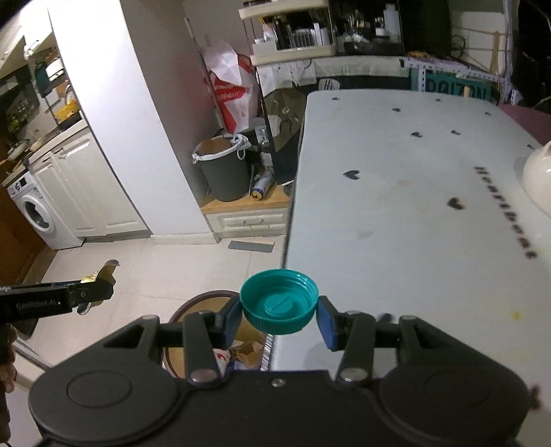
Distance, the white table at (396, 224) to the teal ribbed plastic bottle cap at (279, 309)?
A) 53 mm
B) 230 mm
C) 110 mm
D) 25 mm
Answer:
B) 230 mm
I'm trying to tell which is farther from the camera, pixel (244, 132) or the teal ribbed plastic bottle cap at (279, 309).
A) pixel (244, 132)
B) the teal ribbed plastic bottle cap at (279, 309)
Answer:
A) pixel (244, 132)
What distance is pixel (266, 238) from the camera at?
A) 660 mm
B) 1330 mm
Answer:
B) 1330 mm
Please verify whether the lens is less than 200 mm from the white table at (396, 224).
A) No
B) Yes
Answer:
A) No
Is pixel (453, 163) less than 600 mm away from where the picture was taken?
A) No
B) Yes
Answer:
B) Yes
